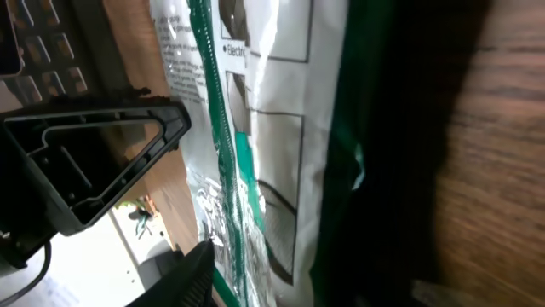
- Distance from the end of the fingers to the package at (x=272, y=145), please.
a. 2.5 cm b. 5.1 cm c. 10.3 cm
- b. 5.1 cm
